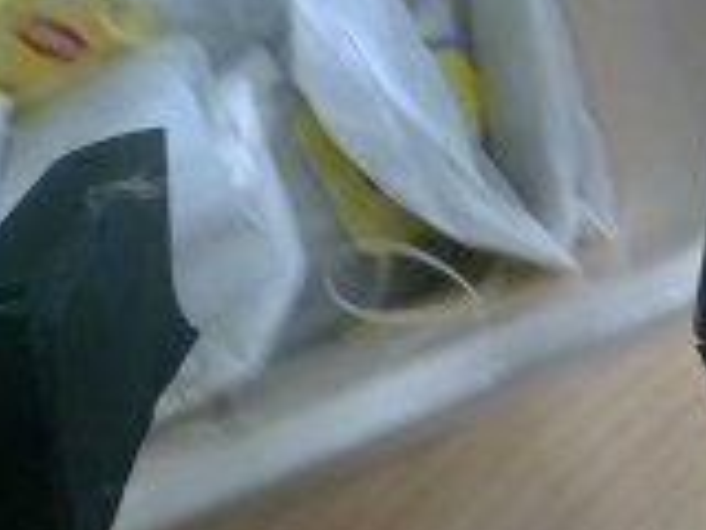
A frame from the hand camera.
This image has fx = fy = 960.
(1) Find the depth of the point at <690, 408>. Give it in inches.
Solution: 7
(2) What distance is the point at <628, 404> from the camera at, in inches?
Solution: 7
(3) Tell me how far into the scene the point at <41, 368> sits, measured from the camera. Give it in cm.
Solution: 7
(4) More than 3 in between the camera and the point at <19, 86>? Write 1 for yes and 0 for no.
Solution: 1
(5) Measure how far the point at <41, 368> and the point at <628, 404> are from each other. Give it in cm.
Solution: 14
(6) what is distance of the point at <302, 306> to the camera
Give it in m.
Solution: 0.14
